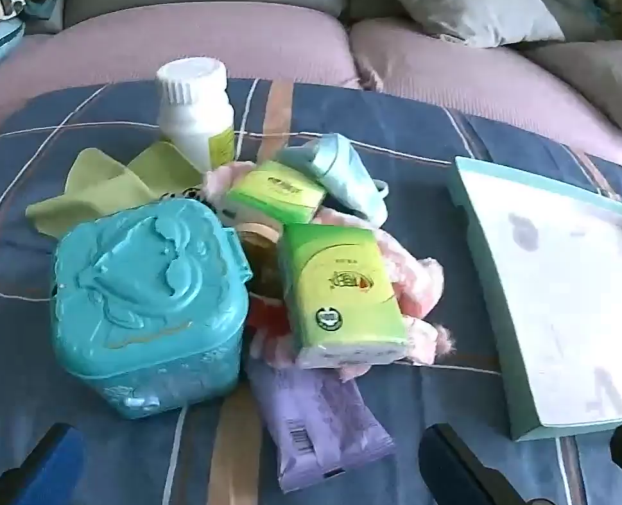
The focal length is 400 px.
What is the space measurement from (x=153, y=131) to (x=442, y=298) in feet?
0.962

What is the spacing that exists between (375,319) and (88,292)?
0.117 metres

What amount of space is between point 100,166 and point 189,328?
0.763 ft

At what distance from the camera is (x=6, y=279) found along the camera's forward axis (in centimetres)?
22.0

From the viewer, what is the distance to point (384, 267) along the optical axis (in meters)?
0.182

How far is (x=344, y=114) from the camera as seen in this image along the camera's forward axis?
400 millimetres

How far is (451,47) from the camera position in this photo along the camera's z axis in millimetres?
670

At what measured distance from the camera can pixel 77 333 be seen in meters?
0.126

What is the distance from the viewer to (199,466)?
0.165 metres

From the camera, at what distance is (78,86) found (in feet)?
1.534

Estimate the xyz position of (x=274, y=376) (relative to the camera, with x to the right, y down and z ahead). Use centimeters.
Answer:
(-1.8, 6.2, 18.9)

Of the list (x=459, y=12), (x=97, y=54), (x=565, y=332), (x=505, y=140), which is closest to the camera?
(x=565, y=332)

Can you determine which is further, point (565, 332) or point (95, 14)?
point (95, 14)

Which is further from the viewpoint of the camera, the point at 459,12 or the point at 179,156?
the point at 459,12

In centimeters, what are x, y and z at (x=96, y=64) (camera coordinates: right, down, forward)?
(-32.3, -31.8, 51.3)

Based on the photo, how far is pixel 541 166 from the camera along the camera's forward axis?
40.2cm

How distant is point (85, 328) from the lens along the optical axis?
12.7 cm

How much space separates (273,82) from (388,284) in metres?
0.363

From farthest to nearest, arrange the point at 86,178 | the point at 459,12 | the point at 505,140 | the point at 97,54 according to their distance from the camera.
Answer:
the point at 459,12
the point at 97,54
the point at 505,140
the point at 86,178

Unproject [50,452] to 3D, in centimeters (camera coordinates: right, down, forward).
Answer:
(-6.2, 4.6, 7.0)

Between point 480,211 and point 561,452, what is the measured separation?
0.204 meters

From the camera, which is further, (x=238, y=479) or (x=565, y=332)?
(x=565, y=332)

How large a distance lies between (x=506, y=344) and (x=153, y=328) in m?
0.203
